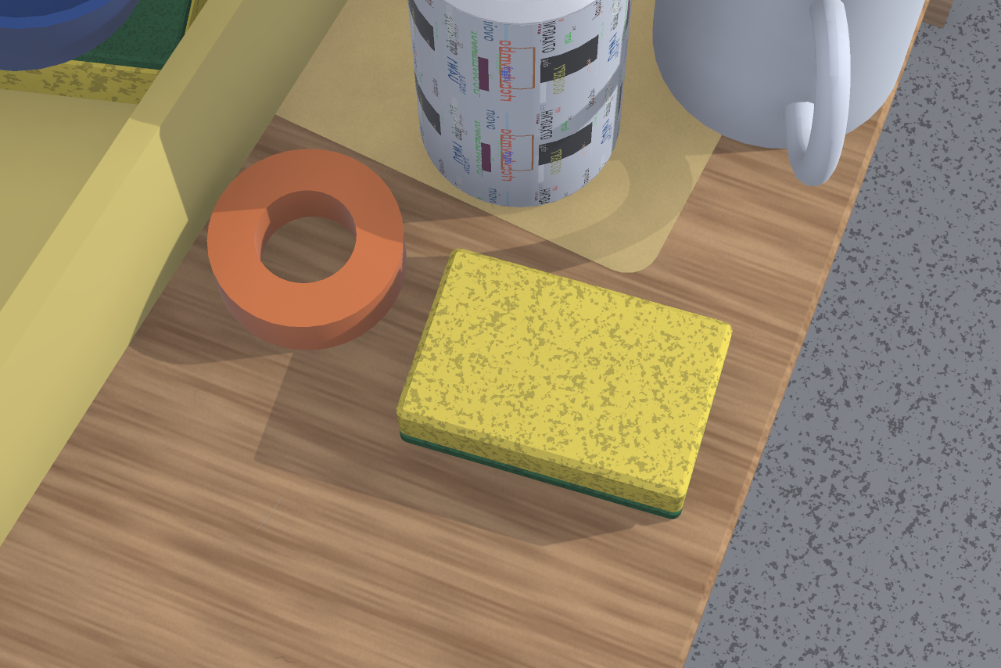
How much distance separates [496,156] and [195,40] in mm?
98

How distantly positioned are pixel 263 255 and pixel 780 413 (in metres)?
0.902

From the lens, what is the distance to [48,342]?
0.588m

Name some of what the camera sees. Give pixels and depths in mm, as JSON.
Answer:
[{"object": "mug", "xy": [773, 69], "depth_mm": 627}]

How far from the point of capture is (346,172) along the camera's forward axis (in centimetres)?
65.0

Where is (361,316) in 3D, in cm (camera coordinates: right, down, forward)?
(-4.3, -0.5, 63.7)

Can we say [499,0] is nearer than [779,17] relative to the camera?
Yes

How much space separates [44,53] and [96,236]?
0.060m

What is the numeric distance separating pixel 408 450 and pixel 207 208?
104 mm

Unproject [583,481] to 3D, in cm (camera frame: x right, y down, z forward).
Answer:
(2.5, 4.4, 61.7)

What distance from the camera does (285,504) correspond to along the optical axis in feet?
2.060

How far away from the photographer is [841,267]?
155.7cm

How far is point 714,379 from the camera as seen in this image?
61.7 cm

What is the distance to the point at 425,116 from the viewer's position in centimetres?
64.3

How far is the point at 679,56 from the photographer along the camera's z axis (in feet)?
2.153

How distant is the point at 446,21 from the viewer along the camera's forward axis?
56.8 centimetres

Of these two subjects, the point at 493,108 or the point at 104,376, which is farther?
the point at 104,376
